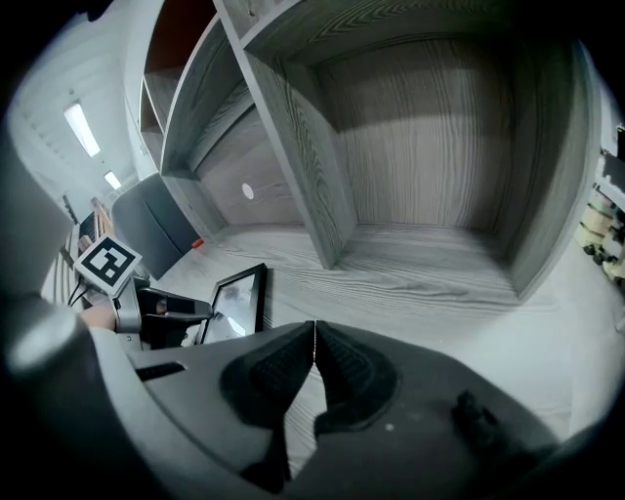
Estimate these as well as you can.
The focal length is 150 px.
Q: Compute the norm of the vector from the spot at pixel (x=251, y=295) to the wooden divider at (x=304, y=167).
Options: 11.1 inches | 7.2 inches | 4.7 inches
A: 7.2 inches
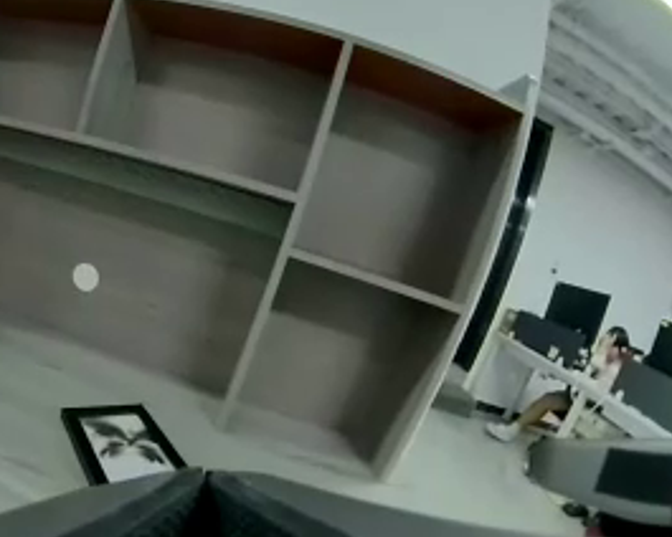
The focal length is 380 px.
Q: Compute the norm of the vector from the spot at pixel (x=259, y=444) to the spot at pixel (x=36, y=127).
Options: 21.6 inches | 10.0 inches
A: 21.6 inches
